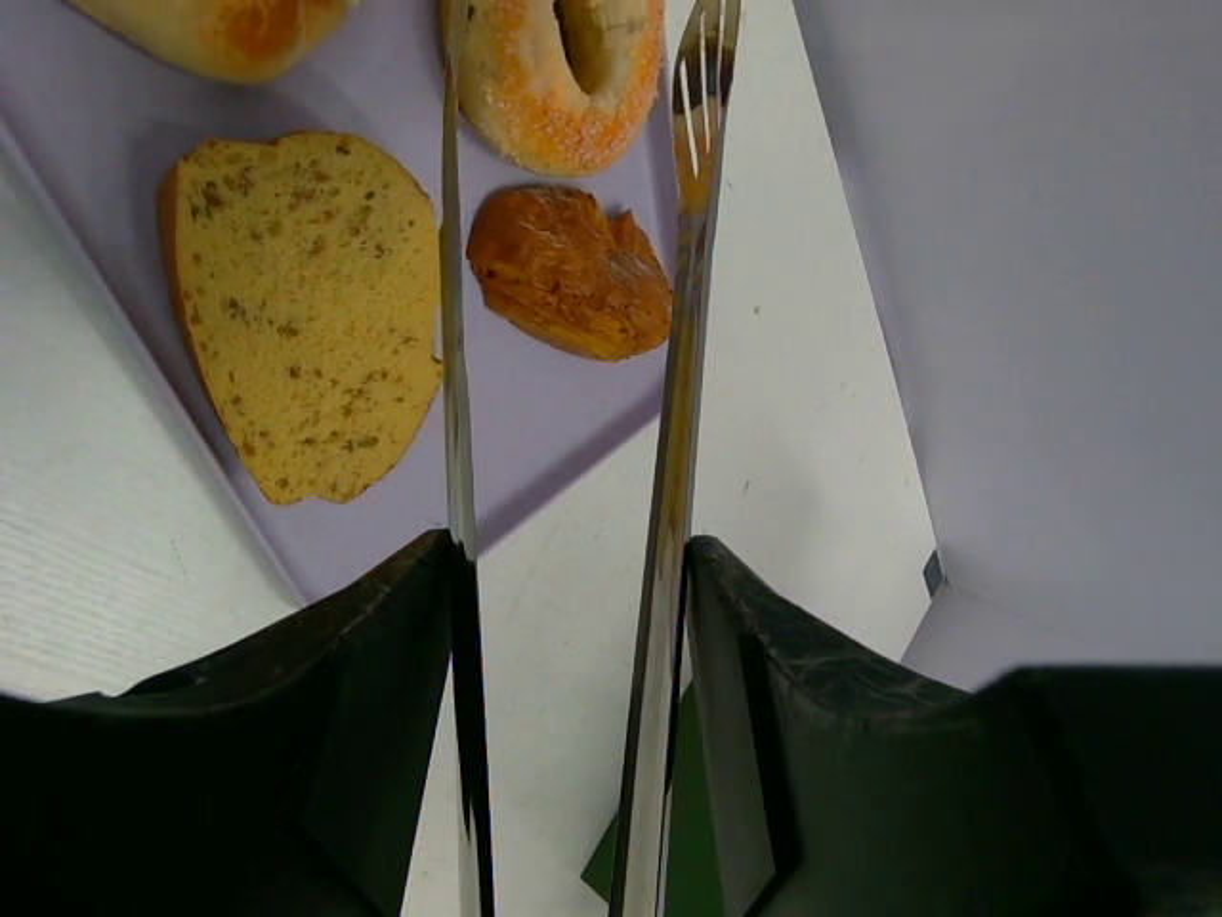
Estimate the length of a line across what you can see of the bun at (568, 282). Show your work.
True size: about 5.6 cm
Edge pixels: (542, 341), (601, 212)
Apparent size = sqrt((601 - 542)^2 + (341 - 212)^2) = 142 px
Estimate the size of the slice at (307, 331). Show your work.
True size: about 10.6 cm
Edge pixels: (290, 136), (322, 498)
Apparent size = sqrt((322 - 290)^2 + (498 - 136)^2) = 363 px
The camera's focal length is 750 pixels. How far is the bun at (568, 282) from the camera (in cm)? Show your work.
Distance = focal length * true size / apparent size = 750 * 5.6 / 142 = 29.6 cm
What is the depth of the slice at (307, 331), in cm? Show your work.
Distance = focal length * true size / apparent size = 750 * 10.6 / 363 = 21.9 cm
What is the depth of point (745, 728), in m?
0.086
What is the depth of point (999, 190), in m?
0.396
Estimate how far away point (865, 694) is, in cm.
7.1
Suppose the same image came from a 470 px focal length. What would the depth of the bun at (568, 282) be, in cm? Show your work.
Distance = focal length * true size / apparent size = 470 * 5.6 / 142 = 18.5 cm
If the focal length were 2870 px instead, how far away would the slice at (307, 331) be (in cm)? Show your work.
Distance = focal length * true size / apparent size = 2870 * 10.6 / 363 = 83.8 cm
